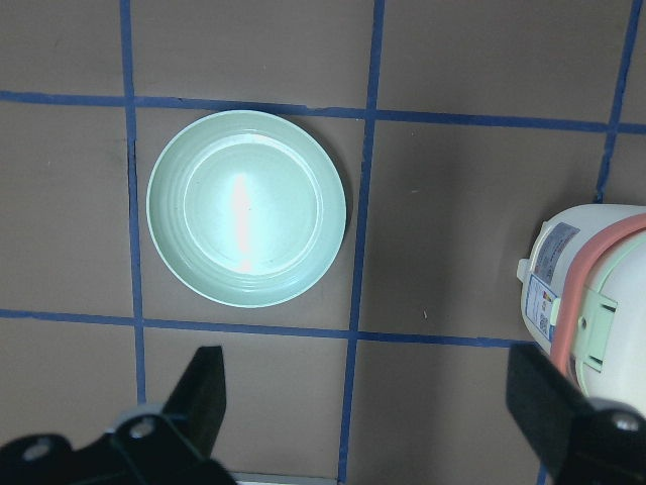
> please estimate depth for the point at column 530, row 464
Maybe 21.0 in.
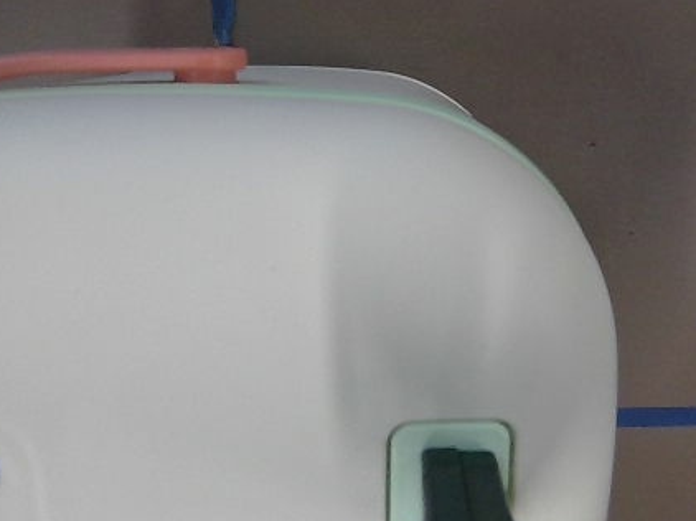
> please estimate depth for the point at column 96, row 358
Maybe 6.2 in.
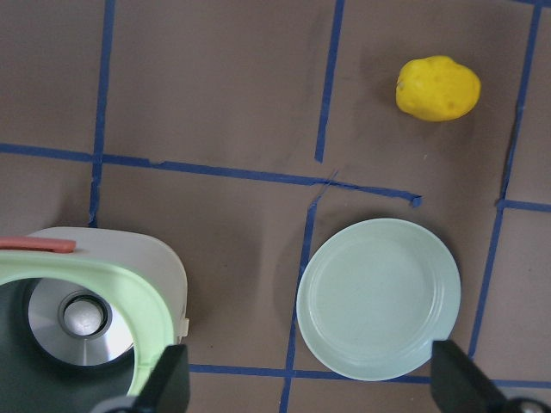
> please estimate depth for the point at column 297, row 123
Maybe 18.4 in.
